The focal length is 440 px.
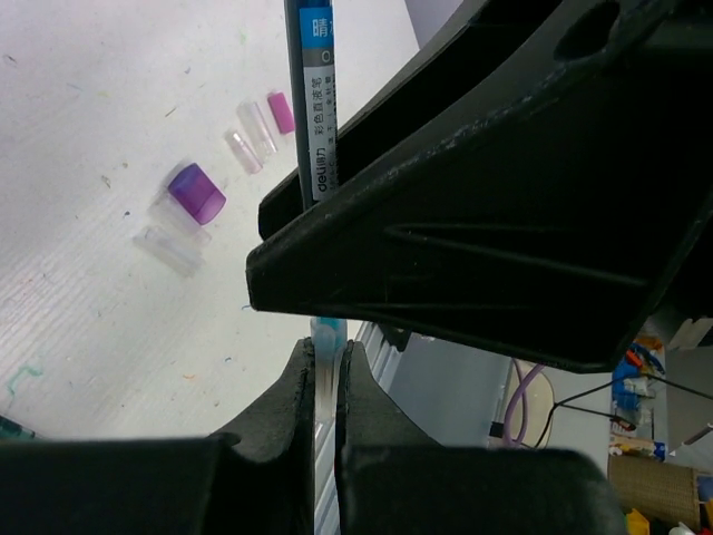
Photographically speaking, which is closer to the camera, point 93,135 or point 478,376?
point 93,135

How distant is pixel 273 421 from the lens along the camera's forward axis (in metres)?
0.078

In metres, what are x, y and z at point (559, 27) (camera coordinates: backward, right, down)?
(-0.068, 0.031, -0.039)

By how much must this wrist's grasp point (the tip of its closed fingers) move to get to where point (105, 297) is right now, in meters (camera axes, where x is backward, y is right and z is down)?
(-0.089, -0.134, -0.010)

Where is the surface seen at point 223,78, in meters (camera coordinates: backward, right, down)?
(-0.305, -0.099, -0.136)

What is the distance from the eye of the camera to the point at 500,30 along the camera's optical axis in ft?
0.312

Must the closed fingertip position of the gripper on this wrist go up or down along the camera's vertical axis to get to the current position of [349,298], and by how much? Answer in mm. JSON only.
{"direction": "up", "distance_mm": 18}

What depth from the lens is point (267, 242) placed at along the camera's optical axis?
9.9 centimetres

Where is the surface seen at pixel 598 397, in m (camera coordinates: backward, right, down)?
(-2.455, 1.342, 0.720)

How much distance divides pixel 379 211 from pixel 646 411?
2892 millimetres

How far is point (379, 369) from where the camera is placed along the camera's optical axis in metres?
0.491

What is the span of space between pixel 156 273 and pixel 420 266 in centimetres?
22.2

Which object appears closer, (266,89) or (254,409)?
(254,409)

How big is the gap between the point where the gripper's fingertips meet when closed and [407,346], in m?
0.406

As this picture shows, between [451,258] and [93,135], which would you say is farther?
[93,135]

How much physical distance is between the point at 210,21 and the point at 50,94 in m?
0.126

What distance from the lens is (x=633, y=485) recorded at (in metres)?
2.044

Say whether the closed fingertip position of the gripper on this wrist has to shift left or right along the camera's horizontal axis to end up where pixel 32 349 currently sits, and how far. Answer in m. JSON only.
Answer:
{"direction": "left", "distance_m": 0.152}

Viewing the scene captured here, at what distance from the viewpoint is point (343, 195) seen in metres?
0.089

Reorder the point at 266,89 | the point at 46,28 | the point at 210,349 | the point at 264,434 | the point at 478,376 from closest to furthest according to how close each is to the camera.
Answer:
the point at 264,434, the point at 46,28, the point at 210,349, the point at 266,89, the point at 478,376

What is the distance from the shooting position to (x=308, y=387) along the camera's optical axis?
0.322ft

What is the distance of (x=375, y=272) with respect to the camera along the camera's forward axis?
0.301ft

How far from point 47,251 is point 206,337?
11.1cm

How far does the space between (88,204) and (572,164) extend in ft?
0.789

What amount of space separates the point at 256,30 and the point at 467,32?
11.40 inches

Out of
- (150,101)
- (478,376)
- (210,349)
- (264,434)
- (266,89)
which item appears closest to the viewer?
(264,434)

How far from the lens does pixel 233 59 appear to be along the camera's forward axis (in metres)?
0.313
